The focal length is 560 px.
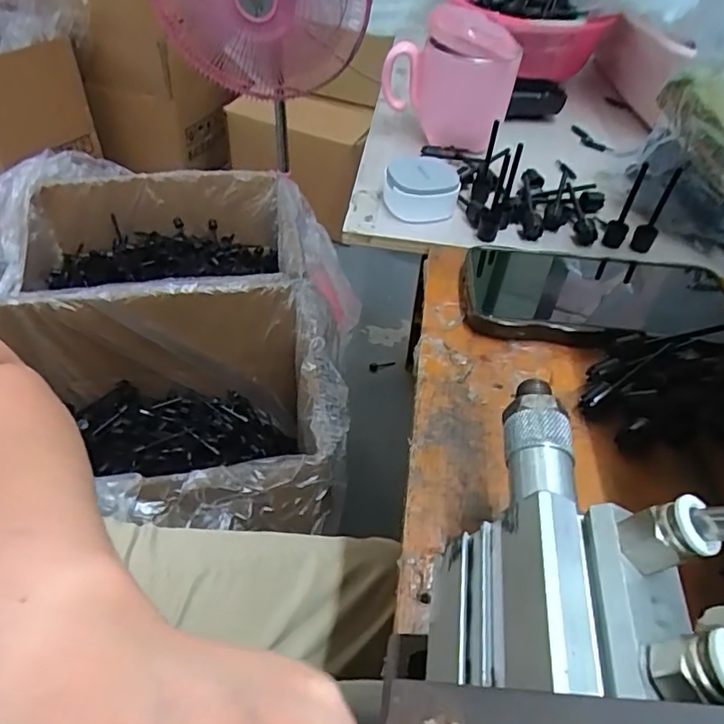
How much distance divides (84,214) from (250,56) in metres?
0.390

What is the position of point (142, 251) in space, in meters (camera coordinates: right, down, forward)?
(-0.386, -0.194, 0.990)

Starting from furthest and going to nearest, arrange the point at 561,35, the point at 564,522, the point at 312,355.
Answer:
1. the point at 312,355
2. the point at 561,35
3. the point at 564,522

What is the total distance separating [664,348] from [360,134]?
4.149ft

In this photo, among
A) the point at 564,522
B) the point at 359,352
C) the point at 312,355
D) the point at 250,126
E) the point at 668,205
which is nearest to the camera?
the point at 564,522

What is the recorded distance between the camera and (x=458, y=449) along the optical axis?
279mm

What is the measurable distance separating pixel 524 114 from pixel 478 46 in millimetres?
150

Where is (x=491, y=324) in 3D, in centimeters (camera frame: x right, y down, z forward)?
(7.5, -2.2, 32.9)

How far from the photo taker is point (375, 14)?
1240 millimetres

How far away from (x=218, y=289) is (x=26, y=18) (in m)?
1.273

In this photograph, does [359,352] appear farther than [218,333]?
Yes

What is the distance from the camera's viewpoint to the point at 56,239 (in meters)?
0.990

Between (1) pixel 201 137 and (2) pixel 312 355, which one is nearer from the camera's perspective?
(2) pixel 312 355

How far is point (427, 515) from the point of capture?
0.826ft

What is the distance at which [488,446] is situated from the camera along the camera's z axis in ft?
0.927

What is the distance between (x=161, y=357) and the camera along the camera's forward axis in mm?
812

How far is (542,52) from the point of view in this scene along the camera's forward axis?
56.5 cm

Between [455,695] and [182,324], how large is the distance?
728 mm

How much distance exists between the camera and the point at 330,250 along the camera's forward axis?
1.035 metres

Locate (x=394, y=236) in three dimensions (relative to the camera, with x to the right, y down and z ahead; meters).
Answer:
(0.024, -0.092, 0.412)

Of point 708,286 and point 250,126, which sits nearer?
point 708,286

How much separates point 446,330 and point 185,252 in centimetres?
74.0

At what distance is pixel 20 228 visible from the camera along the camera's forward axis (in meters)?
0.781
